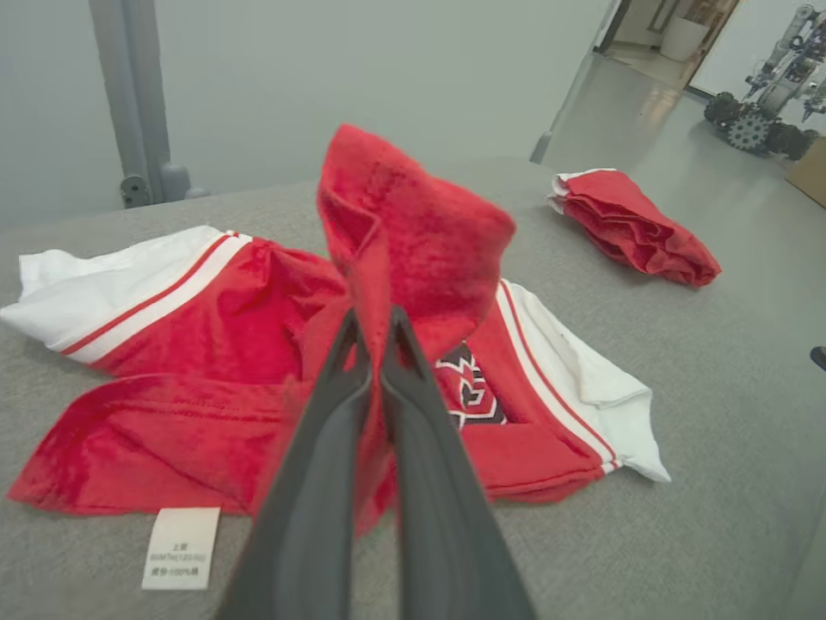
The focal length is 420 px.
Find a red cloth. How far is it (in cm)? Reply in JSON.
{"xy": [636, 235], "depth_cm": 38.0}
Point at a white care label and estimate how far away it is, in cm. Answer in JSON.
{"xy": [185, 528], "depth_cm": 16.8}
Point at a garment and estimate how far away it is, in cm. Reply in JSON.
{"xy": [200, 313], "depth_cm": 21.8}
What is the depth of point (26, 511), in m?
0.16
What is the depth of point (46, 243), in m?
0.25
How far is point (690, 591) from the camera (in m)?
0.21
